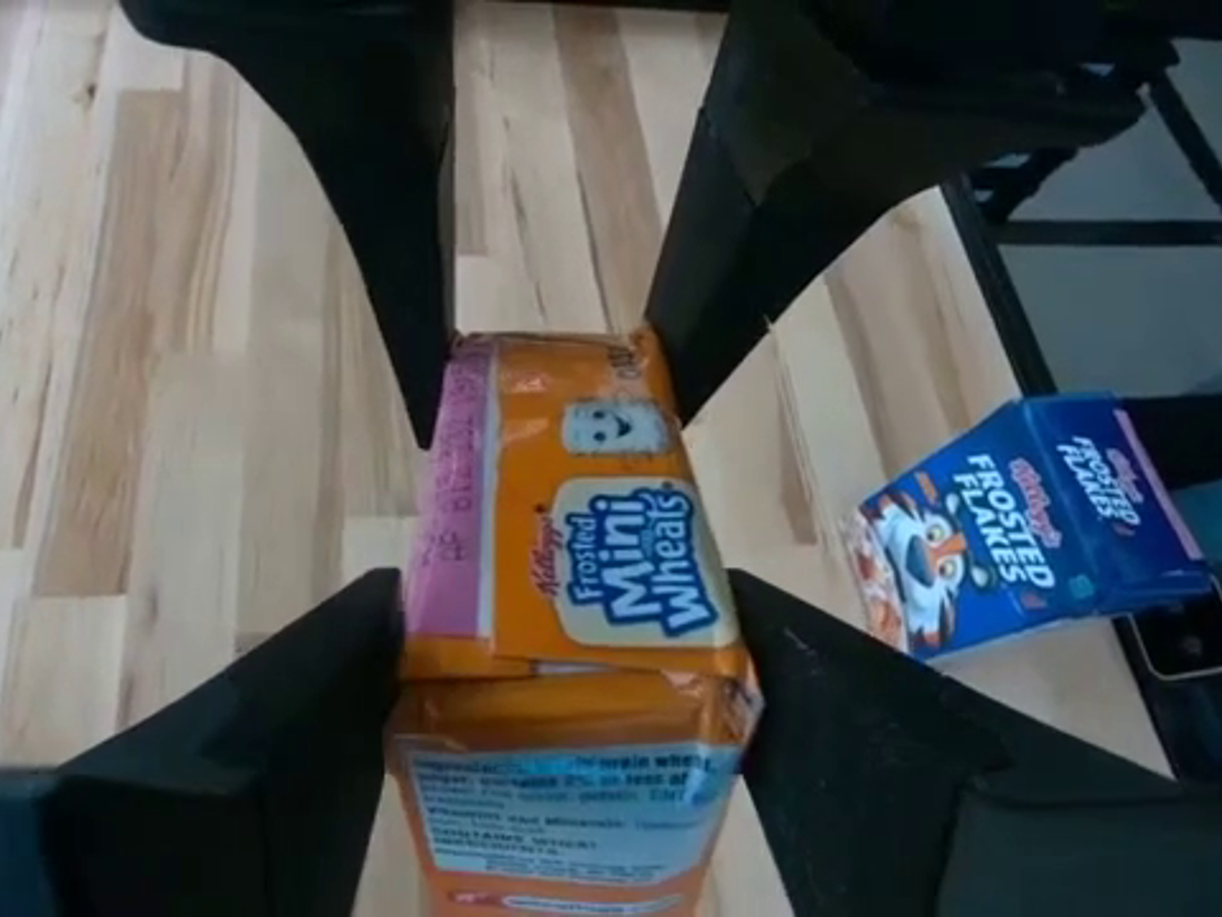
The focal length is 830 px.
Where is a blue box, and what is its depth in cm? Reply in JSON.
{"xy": [1022, 536], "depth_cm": 28.9}
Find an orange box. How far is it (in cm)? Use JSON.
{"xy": [574, 717], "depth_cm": 8.6}
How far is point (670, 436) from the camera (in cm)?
10.6
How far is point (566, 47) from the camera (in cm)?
51.3
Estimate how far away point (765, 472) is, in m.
0.403
